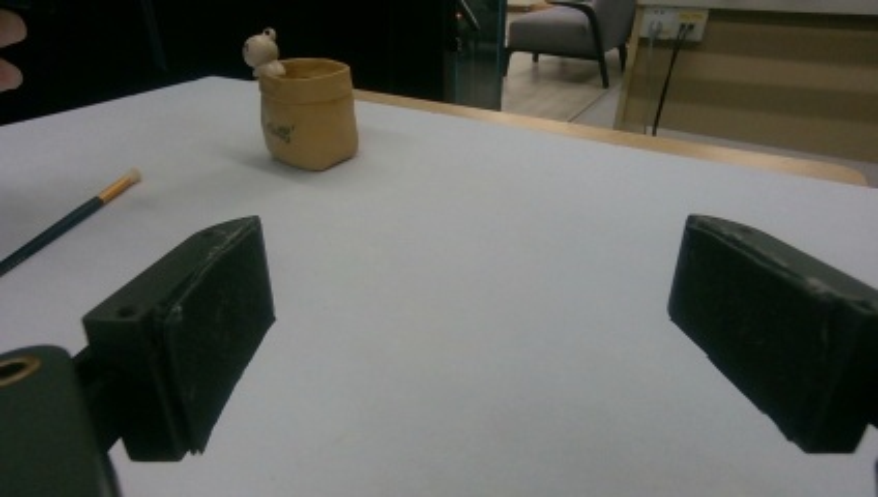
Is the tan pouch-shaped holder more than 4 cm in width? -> yep
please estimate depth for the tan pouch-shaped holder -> 35.9 cm
